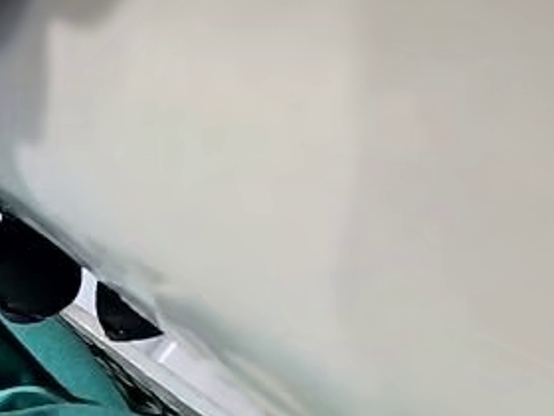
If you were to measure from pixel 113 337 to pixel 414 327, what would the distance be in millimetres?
55

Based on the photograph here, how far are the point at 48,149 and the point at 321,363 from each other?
0.038 meters

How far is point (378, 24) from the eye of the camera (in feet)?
0.162

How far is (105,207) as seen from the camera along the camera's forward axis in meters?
0.068

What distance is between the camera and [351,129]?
0.052 meters

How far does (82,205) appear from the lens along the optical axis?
0.069 metres

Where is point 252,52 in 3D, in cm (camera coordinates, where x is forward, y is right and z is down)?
(5.3, -0.2, -1.2)

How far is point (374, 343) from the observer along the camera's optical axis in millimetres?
64

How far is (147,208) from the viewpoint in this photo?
6.6cm

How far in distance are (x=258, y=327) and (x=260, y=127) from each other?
0.94 inches

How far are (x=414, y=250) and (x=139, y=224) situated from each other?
2.9 centimetres

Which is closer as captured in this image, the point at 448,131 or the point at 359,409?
the point at 448,131

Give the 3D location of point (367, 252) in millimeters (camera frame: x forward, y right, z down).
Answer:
(58, 8, 4)

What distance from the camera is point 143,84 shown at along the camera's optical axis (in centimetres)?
5.8

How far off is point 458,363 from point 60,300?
0.204ft

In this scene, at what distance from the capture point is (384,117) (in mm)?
50

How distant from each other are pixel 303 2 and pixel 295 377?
1.58 inches

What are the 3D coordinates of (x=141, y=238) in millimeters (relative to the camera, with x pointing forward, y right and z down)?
(69, -15, 3)

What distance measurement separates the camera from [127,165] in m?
0.063
